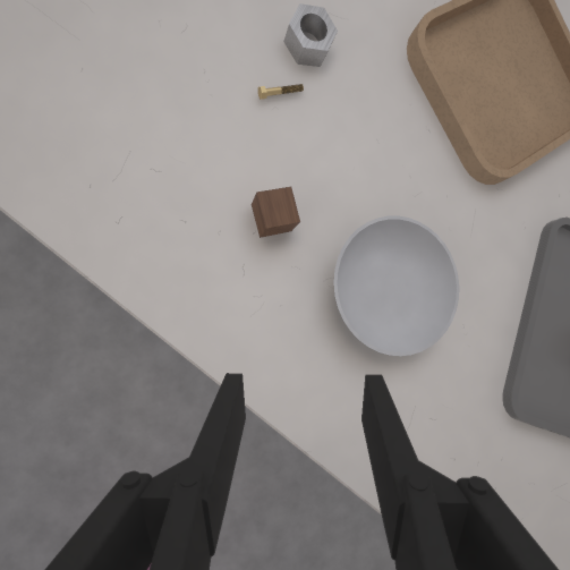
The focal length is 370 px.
> What lateral offset do the fingertips have to make up to be aligned with the bowl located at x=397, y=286?
a. left 9 centimeters b. right 9 centimeters
b
> For a straight-on approach to the nut, what lateral and vertical repositioning does the gripper need first?
a. right 1 centimeter and down 19 centimeters b. right 1 centimeter and up 19 centimeters
b
> What planar move lines the claw up with the tray located at x=502, y=82, no forward motion?
a. right 21 centimeters and down 16 centimeters b. left 21 centimeters and up 16 centimeters c. left 21 centimeters and down 16 centimeters d. right 21 centimeters and up 16 centimeters
d
> L/R offset to the cube located at x=275, y=211 from the tips?
a. right 2 centimeters b. left 2 centimeters
b
> Looking at the wrist camera feed, what's the up/down separation between the bolt and the gripper's pointing line?
a. down 14 centimeters b. up 14 centimeters
b
> so is the tray located at x=553, y=335 left of the tool tip or what
a. No b. Yes
a
